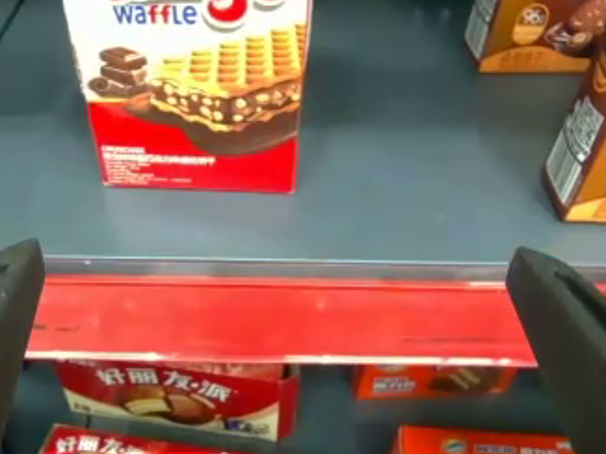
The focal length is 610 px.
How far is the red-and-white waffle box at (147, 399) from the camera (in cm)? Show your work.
Physical size ≈ 26.6 cm
Edges: (67, 398), (295, 403)
Size in the image = √((295 - 67)² + (403 - 398)²) = 228 px
Depth = focal length · physical size / size in the image = 610 · 26.6 / 228 = 71.2 cm
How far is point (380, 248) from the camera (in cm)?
30.6
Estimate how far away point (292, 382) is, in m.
0.63
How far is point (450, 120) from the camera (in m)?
0.38
